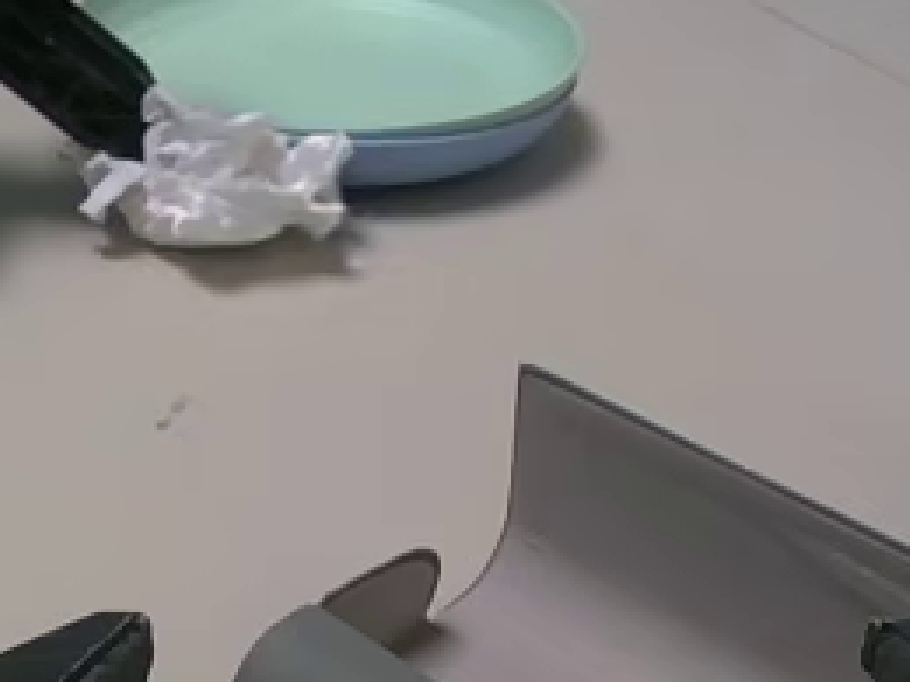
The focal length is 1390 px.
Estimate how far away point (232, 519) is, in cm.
31.8
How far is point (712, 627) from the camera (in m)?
0.284
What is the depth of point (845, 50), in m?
0.671
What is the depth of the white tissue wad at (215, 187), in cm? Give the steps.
Real size ≈ 4.2 cm
Endpoints: (200, 248), (233, 115)
Size in the image = √((233 − 200)² + (248 − 115)²) = 137 px
Depth = focal length × real size / size in the image = 1390 × 4.2 / 137 = 42.6 cm
